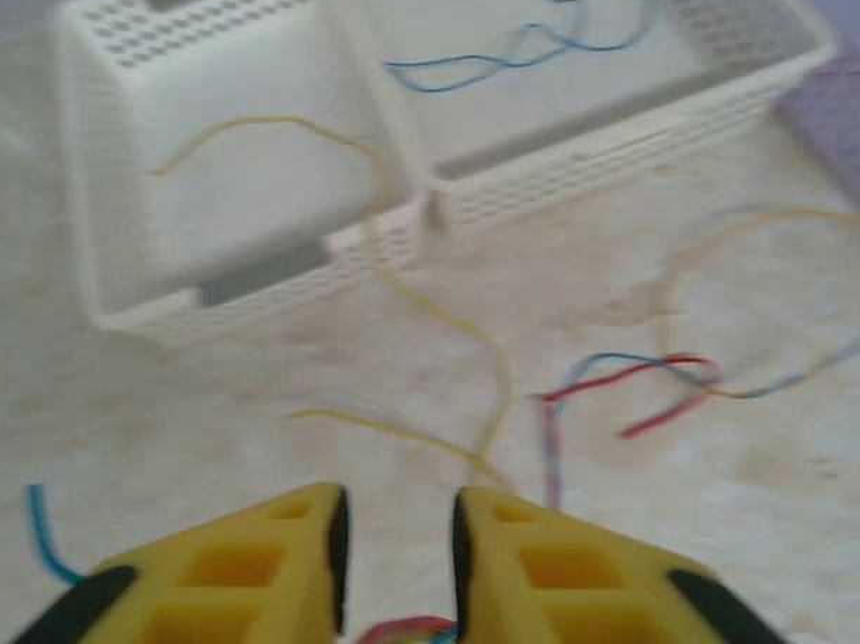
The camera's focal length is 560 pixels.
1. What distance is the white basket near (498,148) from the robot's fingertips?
~36.7 centimetres
